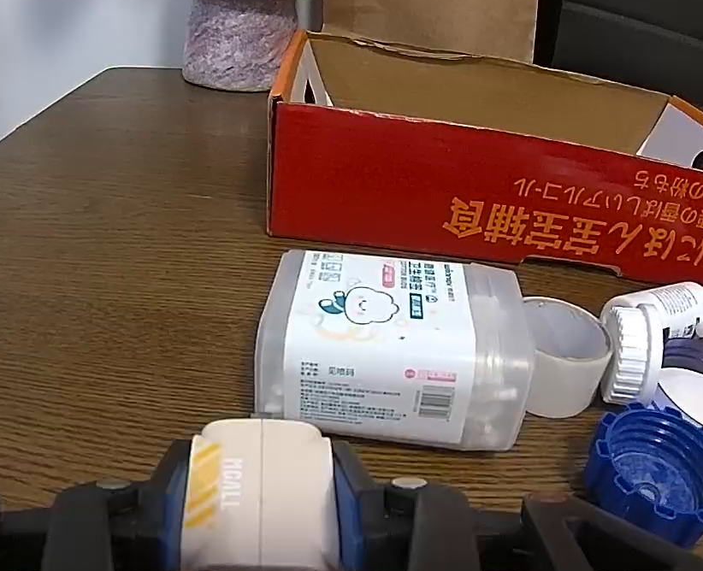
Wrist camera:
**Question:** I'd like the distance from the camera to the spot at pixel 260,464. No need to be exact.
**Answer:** 0.12 meters

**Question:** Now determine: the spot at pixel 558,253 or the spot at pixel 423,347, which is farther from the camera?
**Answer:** the spot at pixel 558,253

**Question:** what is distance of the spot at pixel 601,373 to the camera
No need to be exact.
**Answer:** 0.22 meters

